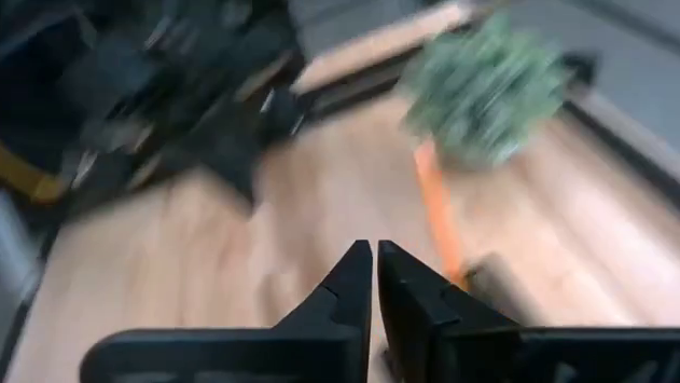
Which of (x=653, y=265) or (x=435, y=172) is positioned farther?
(x=435, y=172)

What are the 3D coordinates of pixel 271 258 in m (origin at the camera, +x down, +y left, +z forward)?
(0.077, 0.079, 0.402)

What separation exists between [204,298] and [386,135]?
0.303 metres

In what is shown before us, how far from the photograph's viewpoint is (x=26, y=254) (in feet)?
1.600

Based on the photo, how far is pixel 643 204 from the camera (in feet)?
1.062

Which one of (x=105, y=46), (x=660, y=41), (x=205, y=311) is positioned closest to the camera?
(x=105, y=46)

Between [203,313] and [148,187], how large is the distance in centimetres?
25.7

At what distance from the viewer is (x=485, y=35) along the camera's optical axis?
33.4cm

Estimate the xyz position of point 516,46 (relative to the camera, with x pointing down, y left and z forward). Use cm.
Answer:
(-13.5, -16.6, 32.2)

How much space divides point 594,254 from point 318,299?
1.109 feet

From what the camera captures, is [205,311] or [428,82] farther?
[205,311]

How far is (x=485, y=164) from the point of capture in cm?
40.0

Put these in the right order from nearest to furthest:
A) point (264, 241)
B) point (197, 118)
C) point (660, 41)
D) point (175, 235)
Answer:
point (197, 118), point (264, 241), point (175, 235), point (660, 41)

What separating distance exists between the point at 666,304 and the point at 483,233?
0.148 metres

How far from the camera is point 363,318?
62 millimetres

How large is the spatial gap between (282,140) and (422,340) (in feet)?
1.583

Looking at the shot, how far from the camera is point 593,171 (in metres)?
0.359

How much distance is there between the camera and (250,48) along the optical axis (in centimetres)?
24.5

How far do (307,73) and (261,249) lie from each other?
348 millimetres

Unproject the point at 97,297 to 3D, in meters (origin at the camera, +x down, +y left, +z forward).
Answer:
(0.132, 0.303, 0.436)

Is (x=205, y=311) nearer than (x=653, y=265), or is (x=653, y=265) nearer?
(x=653, y=265)

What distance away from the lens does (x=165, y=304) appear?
401 millimetres

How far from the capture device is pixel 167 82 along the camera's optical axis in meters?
0.245
